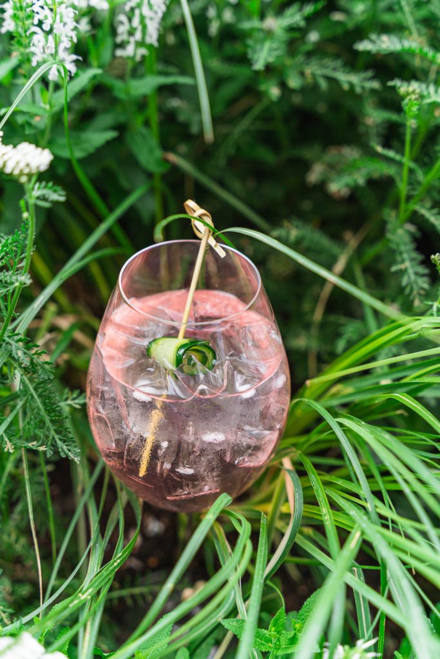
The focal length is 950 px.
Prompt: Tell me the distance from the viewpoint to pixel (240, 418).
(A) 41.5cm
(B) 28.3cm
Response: A

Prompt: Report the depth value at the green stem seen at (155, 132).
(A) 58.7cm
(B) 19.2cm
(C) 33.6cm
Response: A

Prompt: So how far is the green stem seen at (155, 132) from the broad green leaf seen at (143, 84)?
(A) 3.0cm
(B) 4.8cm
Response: B

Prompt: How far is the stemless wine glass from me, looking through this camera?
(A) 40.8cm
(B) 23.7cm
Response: A

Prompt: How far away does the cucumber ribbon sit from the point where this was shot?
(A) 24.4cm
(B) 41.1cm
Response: B

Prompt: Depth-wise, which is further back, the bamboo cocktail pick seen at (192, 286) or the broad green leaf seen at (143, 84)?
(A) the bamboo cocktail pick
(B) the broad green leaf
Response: B

